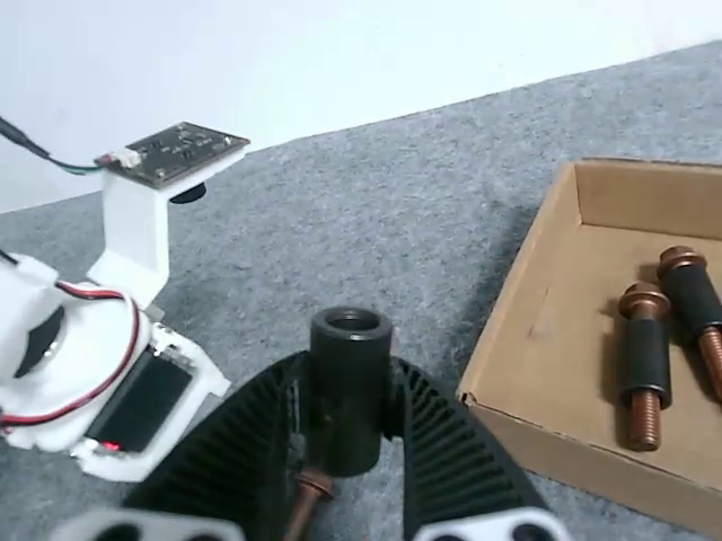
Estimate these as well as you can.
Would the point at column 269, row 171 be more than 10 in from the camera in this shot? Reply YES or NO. YES
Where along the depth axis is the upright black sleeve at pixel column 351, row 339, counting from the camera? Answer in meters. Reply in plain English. In camera coordinates, the upright black sleeve at pixel column 351, row 339 has a depth of 0.111 m.
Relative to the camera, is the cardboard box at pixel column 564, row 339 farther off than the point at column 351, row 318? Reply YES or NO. YES
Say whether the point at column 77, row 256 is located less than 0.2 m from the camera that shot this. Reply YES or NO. NO
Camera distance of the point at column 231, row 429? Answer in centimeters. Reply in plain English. In this image, the depth of the point at column 231, row 429 is roughly 9.4 cm.
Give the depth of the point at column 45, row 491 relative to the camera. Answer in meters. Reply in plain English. The depth of the point at column 45, row 491 is 0.243 m.
